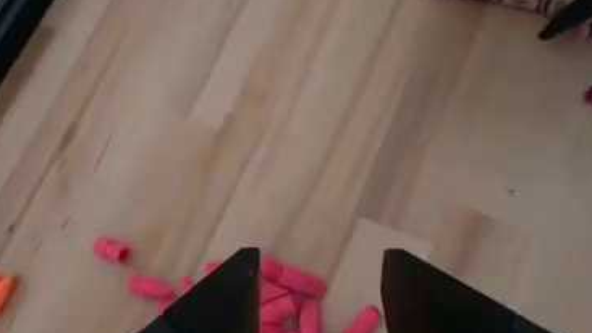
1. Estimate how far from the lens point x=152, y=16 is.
347 millimetres.
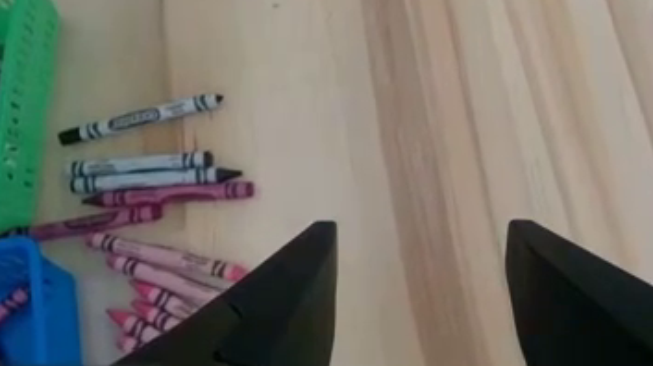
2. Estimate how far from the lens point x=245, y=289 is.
78 millimetres.
